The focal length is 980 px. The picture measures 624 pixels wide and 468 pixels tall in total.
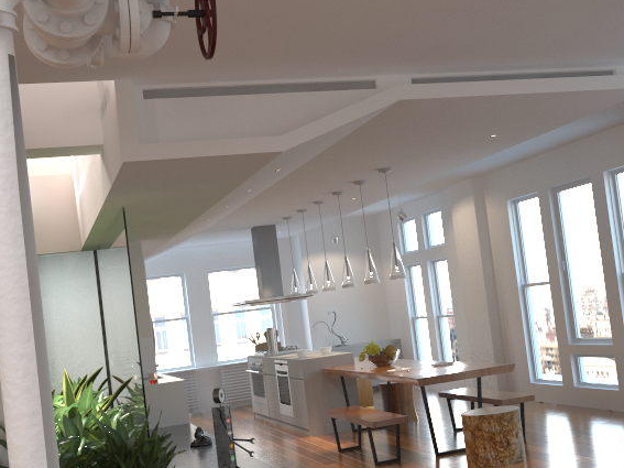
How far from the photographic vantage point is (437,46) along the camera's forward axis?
17.4ft

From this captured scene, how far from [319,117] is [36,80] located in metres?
1.57

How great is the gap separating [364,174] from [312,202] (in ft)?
6.19

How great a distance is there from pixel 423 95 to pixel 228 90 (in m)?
1.14

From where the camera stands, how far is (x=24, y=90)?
6.27 meters

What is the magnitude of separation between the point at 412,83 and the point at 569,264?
487cm

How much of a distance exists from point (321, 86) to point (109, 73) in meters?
1.28

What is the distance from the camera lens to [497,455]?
7.34 meters

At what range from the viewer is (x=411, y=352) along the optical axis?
48.1 feet

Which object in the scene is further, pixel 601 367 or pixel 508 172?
pixel 508 172

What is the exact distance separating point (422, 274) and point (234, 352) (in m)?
3.40

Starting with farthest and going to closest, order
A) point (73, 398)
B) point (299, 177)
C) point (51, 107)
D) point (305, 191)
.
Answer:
point (305, 191) > point (299, 177) > point (73, 398) > point (51, 107)

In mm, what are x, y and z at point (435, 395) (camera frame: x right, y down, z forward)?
(1655, 2172, 12982)

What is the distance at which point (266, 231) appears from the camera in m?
12.9

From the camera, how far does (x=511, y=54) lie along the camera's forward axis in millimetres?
5669

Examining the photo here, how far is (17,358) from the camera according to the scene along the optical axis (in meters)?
2.26

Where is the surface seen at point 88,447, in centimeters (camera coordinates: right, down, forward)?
(-141, 135, 629)

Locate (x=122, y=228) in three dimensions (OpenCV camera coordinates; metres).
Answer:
(-1.38, -0.04, 7.29)

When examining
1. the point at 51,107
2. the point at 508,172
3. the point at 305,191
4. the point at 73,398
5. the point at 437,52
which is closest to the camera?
the point at 437,52

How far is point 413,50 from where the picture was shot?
5.33 m

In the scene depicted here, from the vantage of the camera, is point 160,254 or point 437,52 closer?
point 437,52

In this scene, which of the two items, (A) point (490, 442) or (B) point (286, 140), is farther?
(A) point (490, 442)

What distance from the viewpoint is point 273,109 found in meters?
5.65
